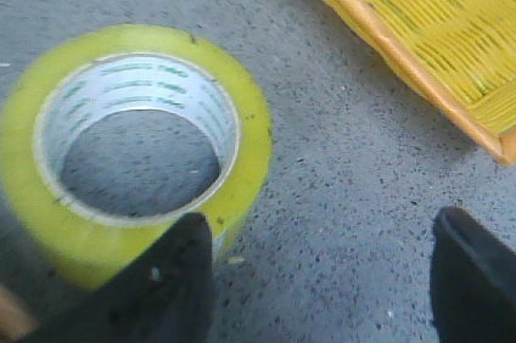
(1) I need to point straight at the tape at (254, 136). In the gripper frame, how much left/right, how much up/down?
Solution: Left by 2.8 cm; down by 3.5 cm
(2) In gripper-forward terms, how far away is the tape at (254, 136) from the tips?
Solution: 15.4 cm
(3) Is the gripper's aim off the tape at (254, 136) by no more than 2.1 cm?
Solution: No
